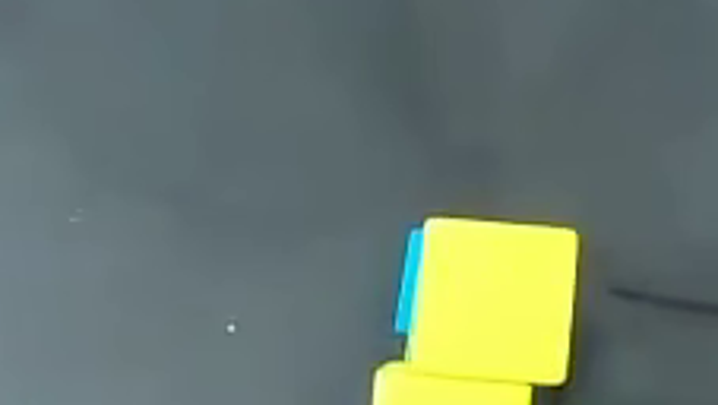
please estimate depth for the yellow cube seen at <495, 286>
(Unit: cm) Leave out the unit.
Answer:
12.6
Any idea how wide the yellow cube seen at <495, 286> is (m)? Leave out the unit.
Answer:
0.029
